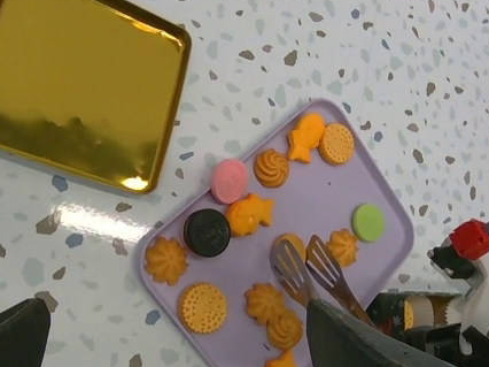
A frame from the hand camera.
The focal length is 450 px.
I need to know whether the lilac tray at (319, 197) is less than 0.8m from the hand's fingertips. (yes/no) Yes.
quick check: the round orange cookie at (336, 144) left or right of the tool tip right
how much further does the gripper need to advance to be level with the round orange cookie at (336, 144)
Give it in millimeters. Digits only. 331
